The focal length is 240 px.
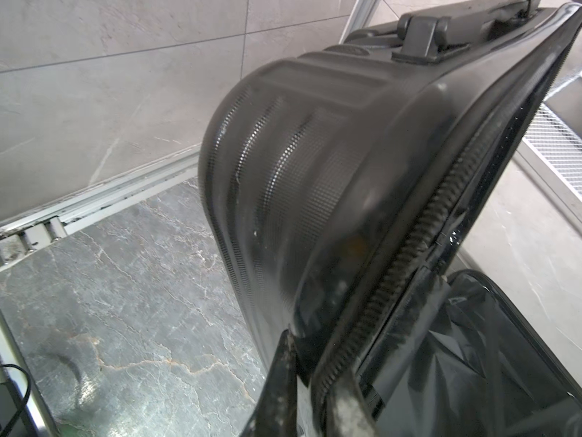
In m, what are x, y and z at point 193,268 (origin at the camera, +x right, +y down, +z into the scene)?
(-0.160, 0.077, 0.423)

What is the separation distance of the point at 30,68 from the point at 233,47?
24.6 centimetres

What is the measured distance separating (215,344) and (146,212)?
234mm

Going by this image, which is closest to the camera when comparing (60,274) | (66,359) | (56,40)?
(56,40)

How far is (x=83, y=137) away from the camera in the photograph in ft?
1.267

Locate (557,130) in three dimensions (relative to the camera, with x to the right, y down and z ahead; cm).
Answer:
(40.5, -12.5, 33.4)

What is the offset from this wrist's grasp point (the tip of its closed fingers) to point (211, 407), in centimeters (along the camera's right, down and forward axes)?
(-11.9, 20.2, 26.7)

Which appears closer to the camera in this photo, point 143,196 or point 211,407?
point 211,407

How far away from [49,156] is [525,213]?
81.6cm

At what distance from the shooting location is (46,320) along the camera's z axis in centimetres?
35.5

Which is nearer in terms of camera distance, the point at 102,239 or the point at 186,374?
the point at 186,374

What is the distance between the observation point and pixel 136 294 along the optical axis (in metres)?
0.390

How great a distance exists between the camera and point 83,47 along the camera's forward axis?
0.296m

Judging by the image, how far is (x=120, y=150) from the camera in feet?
1.449

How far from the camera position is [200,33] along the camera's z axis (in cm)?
35.4

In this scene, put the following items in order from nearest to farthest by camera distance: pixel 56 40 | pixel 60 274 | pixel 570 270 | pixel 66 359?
pixel 56 40 → pixel 66 359 → pixel 60 274 → pixel 570 270

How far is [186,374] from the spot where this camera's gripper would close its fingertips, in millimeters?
354

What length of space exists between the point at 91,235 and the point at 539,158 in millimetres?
692

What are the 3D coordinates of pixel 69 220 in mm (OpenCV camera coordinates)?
(-347, 2, 416)

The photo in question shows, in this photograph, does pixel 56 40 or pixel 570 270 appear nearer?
pixel 56 40

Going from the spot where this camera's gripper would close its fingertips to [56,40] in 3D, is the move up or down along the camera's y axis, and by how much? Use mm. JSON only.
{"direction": "up", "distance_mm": 227}

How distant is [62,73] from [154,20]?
0.121 meters

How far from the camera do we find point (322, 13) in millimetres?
444

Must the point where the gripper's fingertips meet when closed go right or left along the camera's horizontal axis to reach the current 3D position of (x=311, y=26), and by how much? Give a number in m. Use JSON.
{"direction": "right", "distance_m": 0.032}

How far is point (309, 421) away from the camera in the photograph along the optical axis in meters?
0.063

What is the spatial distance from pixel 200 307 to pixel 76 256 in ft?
0.625

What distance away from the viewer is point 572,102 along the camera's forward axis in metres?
0.315
